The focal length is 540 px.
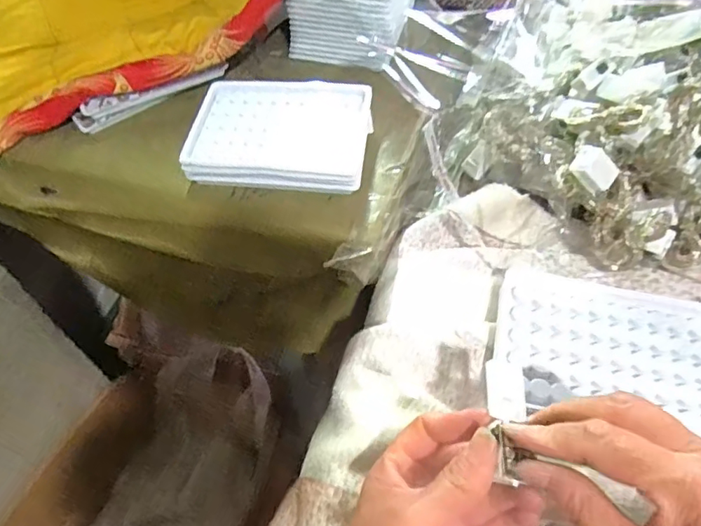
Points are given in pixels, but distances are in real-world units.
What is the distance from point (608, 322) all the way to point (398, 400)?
0.142 metres

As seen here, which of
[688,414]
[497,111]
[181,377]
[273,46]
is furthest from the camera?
[181,377]

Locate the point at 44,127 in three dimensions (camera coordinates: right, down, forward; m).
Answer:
(-0.271, -0.119, 0.462)

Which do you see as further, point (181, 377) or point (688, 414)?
point (181, 377)

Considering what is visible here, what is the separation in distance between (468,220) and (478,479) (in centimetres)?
21.1

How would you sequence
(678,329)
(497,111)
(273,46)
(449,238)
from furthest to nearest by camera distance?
(273,46)
(497,111)
(449,238)
(678,329)

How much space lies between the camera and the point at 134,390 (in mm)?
842

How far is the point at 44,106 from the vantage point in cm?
45.4

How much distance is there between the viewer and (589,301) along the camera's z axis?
1.178ft

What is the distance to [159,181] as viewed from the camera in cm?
41.4

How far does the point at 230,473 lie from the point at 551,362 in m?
0.656

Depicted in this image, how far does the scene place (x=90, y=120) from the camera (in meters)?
0.460

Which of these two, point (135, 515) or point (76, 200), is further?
point (135, 515)

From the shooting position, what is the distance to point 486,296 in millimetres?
383

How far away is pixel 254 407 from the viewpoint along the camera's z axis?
764 millimetres

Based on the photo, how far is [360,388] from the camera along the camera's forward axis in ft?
1.117

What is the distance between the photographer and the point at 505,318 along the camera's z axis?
1.165 ft

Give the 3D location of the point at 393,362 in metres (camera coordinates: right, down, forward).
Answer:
(0.027, 0.063, 0.345)

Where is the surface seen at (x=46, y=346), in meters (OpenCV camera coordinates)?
(-0.417, 0.115, 0.718)

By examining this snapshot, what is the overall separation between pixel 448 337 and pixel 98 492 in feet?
2.526

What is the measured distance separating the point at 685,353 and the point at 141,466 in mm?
828

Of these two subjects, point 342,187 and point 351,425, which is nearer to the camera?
point 351,425

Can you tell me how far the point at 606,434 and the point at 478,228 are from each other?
0.216 m
